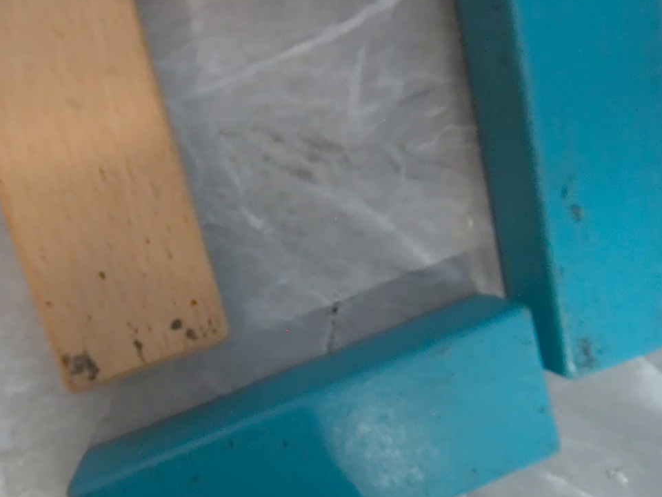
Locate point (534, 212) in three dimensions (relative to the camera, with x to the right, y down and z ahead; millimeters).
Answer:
(37, -6, 97)

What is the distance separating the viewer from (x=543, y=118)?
93 millimetres

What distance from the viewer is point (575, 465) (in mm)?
121

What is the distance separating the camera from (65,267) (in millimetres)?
68

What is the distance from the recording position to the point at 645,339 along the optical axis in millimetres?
104

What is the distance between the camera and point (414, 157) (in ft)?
0.33

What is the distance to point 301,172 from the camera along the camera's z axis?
0.310 ft

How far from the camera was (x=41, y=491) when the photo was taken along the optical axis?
0.271ft

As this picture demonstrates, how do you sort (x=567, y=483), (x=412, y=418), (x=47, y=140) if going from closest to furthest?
(x=47, y=140), (x=412, y=418), (x=567, y=483)

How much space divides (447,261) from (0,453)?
10.0 centimetres

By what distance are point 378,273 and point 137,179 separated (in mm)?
53

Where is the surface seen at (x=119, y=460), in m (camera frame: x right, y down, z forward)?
(-0.038, 0.036, 0.076)

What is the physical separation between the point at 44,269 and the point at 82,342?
13mm

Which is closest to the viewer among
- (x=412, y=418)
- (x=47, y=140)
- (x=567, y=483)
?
(x=47, y=140)

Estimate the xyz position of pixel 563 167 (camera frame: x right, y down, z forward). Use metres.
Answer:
(0.040, -0.013, 0.095)

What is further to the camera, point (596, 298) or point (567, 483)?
point (567, 483)

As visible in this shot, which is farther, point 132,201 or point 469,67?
point 469,67

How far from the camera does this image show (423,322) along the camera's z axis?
3.95 inches

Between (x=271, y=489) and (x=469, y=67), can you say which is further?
(x=469, y=67)

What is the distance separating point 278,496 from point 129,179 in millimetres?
57

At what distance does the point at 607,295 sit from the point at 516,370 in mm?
23

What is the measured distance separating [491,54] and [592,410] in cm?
8.0

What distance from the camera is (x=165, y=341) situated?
2.90 inches
